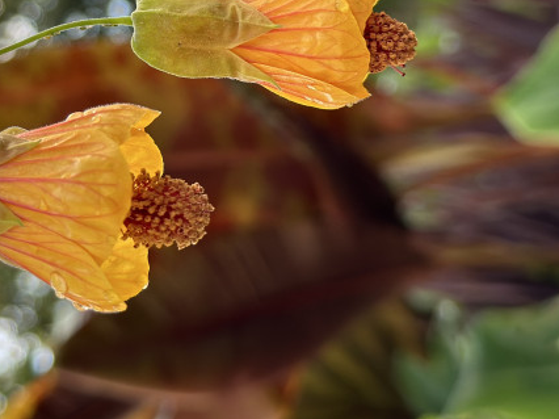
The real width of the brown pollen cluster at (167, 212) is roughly 0.9 cm.
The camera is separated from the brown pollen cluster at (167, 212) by 18.0 cm.
